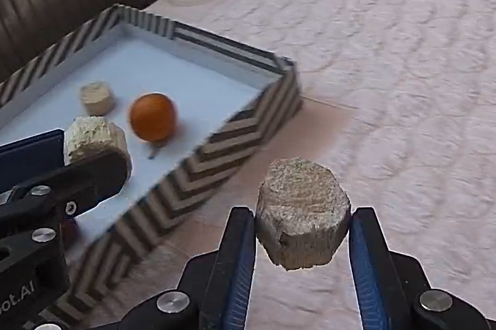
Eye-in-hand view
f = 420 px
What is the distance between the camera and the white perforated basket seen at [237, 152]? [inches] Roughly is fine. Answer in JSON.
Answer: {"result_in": null}
